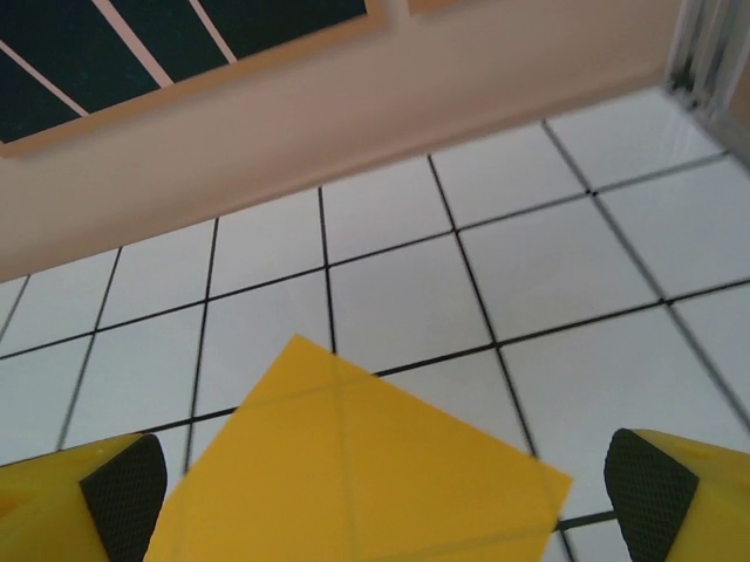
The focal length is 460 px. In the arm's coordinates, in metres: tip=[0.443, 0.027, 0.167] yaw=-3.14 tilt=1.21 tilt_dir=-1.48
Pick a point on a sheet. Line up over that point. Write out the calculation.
Sheet: at (363, 468)
Where the gripper would land: below the image
Gap right in the image ≈ -0.048 m
Gap up in the image ≈ 0.059 m
Image right, in the arm's axes = (cos(yaw), sin(yaw)) = (cos(-3.14), sin(-3.14)) = (-1.000, -0.002)
Image up, in the arm's axes = (-sin(yaw), cos(yaw)) = (0.002, -1.000)
Move = gap right × image right + gap up × image up = -0.048 × (-1.000, -0.002) + 0.059 × (0.002, -1.000) = (0.048, -0.059) m
Target = tip + move = (0.443, 0.027) + (0.048, -0.059) = (0.491, -0.032) m
Distance to move = √(0.048² + (-0.059)²) = 0.076 m
Lined up to begin with (within 0.02 m)? 0.076 ≥ 0.02, so no
